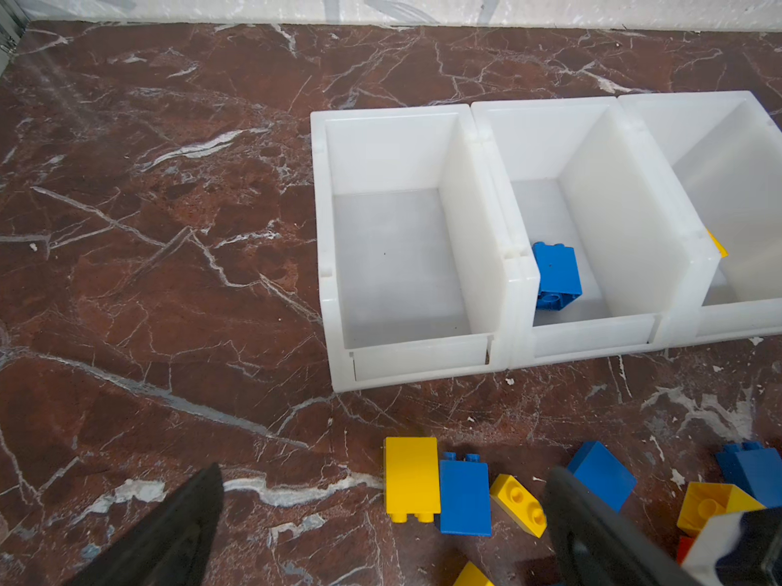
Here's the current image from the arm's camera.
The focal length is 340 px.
Input: When listing objects in order starting from the image's right edge, does the blue lego at (597, 467) come after or before the gripper? Format: JSON
Output: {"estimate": "before"}
Input: With the picture turned half a revolution, where would the blue lego at (597, 467) lie relative to the gripper, left or right? Format: JSON
Output: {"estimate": "left"}
Input: Suppose the picture is reflected across a vertical line. Would the yellow brick at (410, 456) then sit to the right or left of the blue brick at (752, 467)? Format: JSON
Output: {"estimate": "right"}
Input: If a text caption were centered exactly between the yellow brick at (410, 456) and the blue brick at (752, 467), on which side of the caption would the yellow brick at (410, 456) be: right or left? Format: JSON
Output: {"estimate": "left"}
